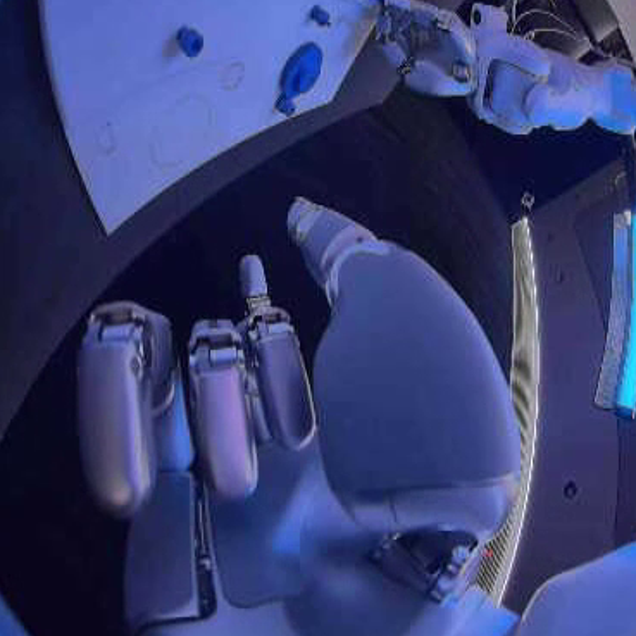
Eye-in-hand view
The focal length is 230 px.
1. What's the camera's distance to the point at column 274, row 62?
18.0cm
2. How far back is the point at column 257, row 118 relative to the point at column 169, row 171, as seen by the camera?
5.4cm
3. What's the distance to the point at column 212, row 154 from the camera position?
22.4cm
